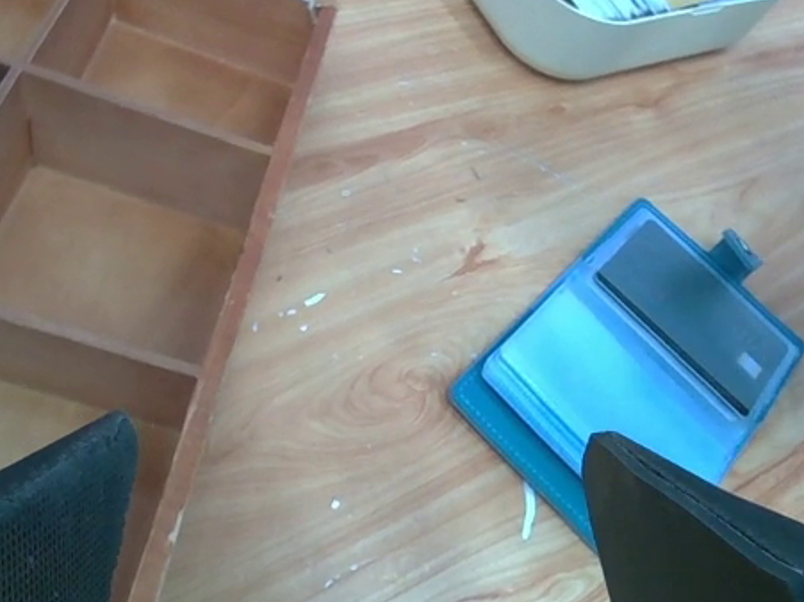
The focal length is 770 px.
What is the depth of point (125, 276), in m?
0.266
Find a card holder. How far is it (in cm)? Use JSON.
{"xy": [648, 353], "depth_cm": 31.5}
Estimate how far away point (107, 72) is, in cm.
30.4
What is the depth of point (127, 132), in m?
0.252
